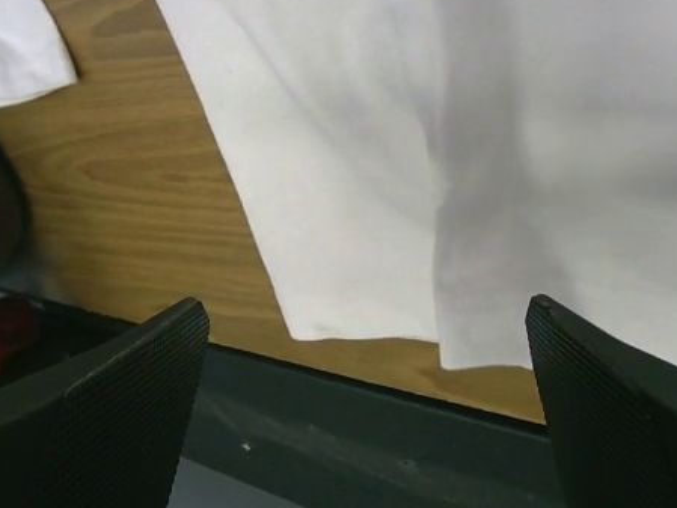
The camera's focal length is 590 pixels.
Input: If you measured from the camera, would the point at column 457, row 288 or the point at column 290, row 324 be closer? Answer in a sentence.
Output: The point at column 457, row 288 is closest.
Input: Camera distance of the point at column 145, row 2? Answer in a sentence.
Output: I'd say 9.5 inches.
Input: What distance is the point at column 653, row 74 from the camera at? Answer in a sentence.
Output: I'd say 5.9 inches.
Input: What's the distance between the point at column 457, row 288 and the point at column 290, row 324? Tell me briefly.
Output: Estimated: 4.1 inches.
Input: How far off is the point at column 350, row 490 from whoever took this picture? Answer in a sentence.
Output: I'd say 14.0 inches.
